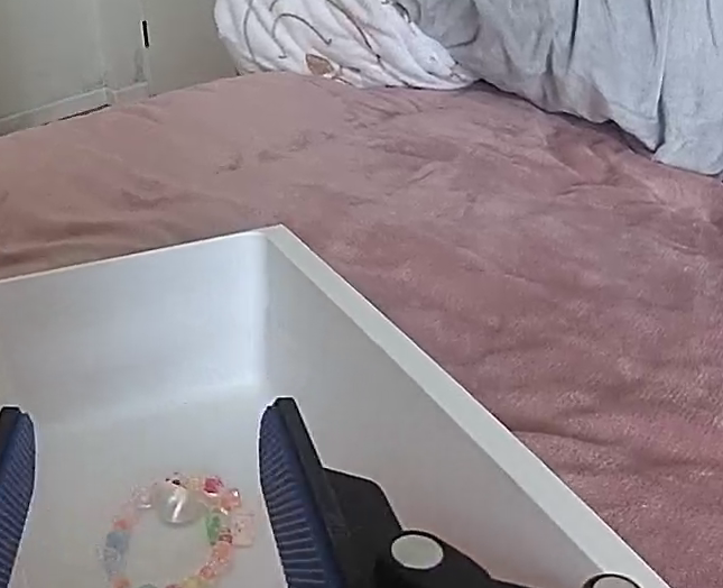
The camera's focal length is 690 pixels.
Out of pixel [82, 103] and pixel [158, 572], closest to the camera is pixel [158, 572].
Pixel [444, 83] and pixel [12, 101] differ in depth, and the closer of them is pixel [444, 83].
The camera is separated from pixel [539, 144] by 74.7 centimeters.
In the depth comparison of pixel [524, 8] and pixel [142, 182], the closer one is pixel [142, 182].
Straight-line distance, pixel [158, 572] to pixel [539, 144]: 61.7 centimeters.
Going straight from pixel [82, 103] to pixel [524, 8] covers 213.5 centimeters.
Pixel [142, 182] and pixel [12, 101] are 199.2 centimeters apart.
